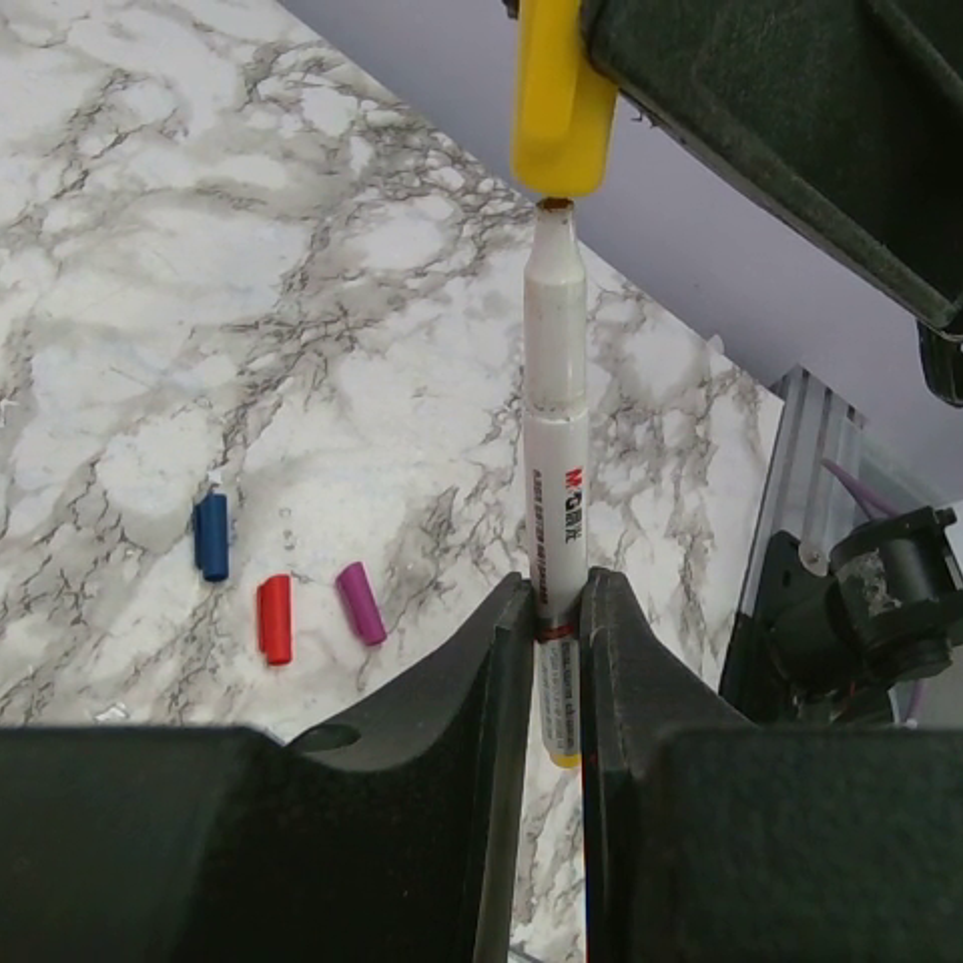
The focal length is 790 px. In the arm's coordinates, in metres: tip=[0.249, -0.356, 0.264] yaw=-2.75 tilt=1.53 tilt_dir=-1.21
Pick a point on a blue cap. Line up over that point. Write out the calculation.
Blue cap: at (213, 510)
Where the gripper would land: (265, 854)
Offset right in the picture ≈ -0.060 m
Offset up in the picture ≈ 0.141 m
Picture right, in the arm's axes = (cos(yaw), sin(yaw)) = (cos(-2.75), sin(-2.75)) = (-0.924, -0.382)
Picture up, in the arm's axes = (-sin(yaw), cos(yaw)) = (0.382, -0.924)
Move = offset right · picture right + offset up · picture up = -0.060 · (-0.924, -0.382) + 0.141 · (0.382, -0.924) = (0.109, -0.107) m
Target = tip + move = (0.249, -0.356) + (0.109, -0.107) = (0.358, -0.463) m
Length of the move = √(0.109² + (-0.107)²) = 0.153 m
Lined up before the move (within 0.02 m)? 0.153 ≥ 0.02, so no
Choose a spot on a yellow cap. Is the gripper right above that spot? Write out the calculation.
Yellow cap: at (564, 101)
Where the gripper would land: (265, 854)
Offset right in the picture ≈ -0.044 m, after correcting for the viewing angle (in raw pixels, the point is right of the landing spot)
Offset up in the picture ≈ 0.004 m
Picture right, in the arm's axes = (cos(yaw), sin(yaw)) = (cos(-2.75), sin(-2.75)) = (-0.924, -0.382)
Picture up, in the arm's axes = (-sin(yaw), cos(yaw)) = (0.382, -0.924)
Move = offset right · picture right + offset up · picture up = -0.044 · (-0.924, -0.382) + 0.004 · (0.382, -0.924) = (0.042, 0.013) m
Target = tip + move = (0.249, -0.356) + (0.042, 0.013) = (0.291, -0.343) m
Length of the move = √(0.042² + 0.013²) = 0.044 m
Lined up (within 0.02 m)? 0.044 ≥ 0.02, so no
